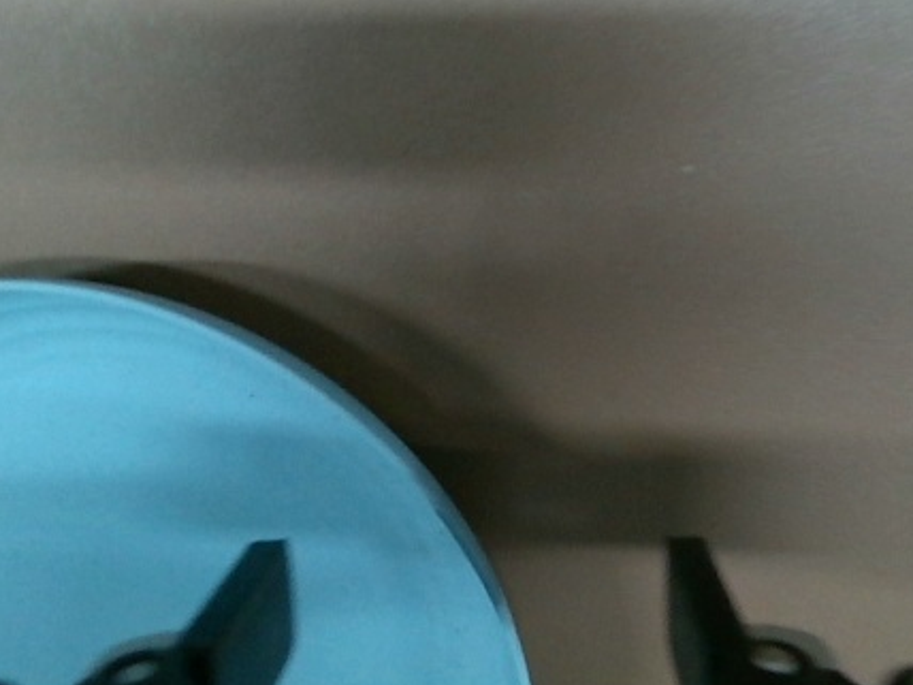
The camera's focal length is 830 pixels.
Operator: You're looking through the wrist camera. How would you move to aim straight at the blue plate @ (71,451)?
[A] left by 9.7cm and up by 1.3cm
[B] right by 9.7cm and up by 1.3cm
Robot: A
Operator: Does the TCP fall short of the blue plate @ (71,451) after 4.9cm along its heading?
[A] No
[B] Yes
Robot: A
